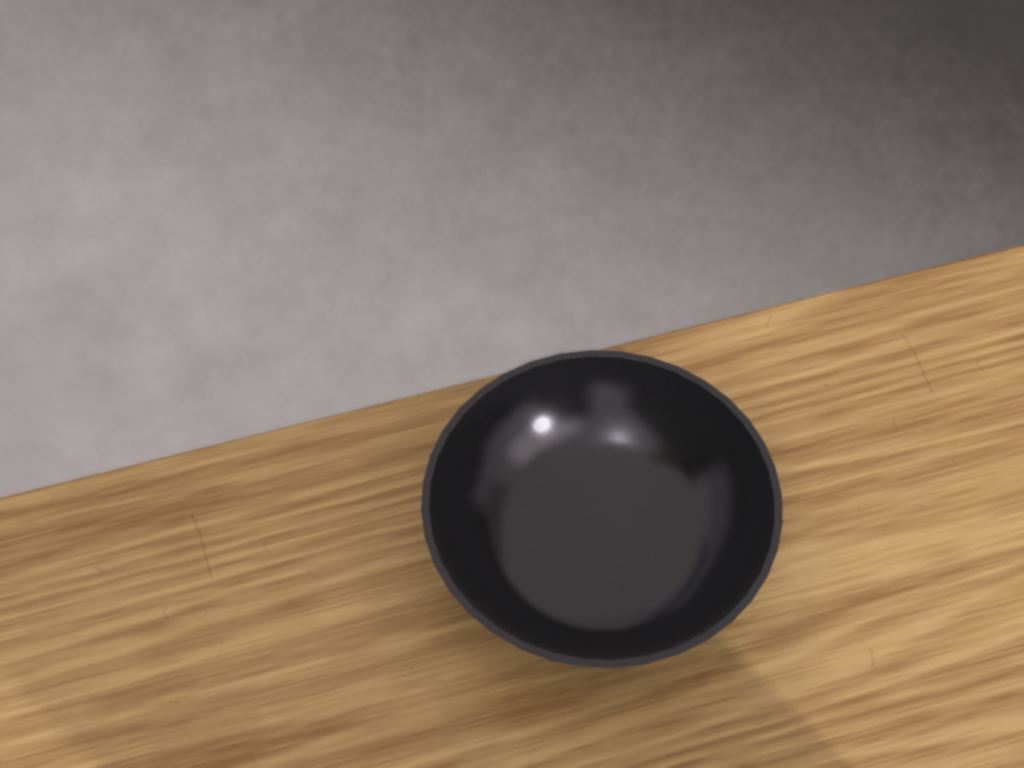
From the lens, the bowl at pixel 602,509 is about 91.9 centimeters away.
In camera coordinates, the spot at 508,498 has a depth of 91.9 centimeters.
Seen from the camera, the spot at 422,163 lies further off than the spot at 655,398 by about 125.7 centimeters.
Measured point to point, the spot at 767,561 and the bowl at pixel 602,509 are 7.8 centimeters apart.
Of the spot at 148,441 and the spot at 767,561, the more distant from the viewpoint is the spot at 148,441.
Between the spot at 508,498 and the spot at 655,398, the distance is 6.9 centimeters.
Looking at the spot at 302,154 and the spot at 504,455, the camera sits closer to the spot at 504,455.
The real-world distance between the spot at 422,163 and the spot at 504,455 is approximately 128.3 centimeters.
